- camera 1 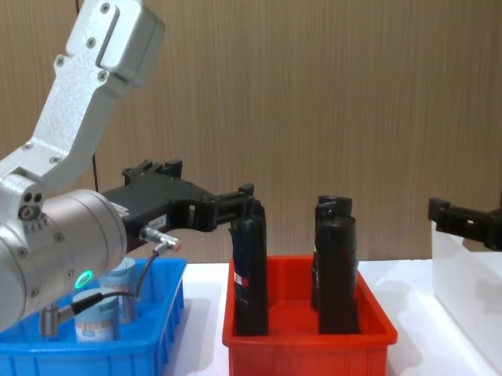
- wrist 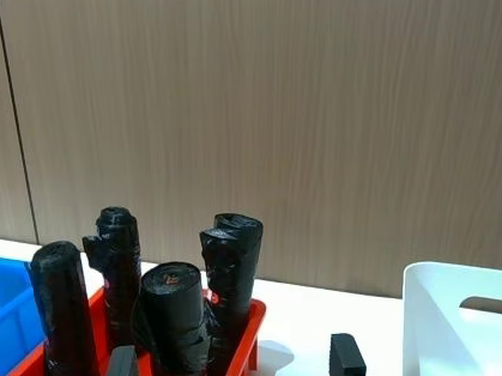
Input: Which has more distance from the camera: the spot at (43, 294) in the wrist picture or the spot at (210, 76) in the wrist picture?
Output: The spot at (210, 76) in the wrist picture, I'd say.
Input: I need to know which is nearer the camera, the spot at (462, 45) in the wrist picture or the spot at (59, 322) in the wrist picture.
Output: The spot at (59, 322) in the wrist picture, by the look of it.
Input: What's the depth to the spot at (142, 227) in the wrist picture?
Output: Looks like 67.6 cm.
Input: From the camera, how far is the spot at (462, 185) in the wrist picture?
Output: Roughly 54.9 cm.
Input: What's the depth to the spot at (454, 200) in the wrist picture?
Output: Approximately 55.6 cm.
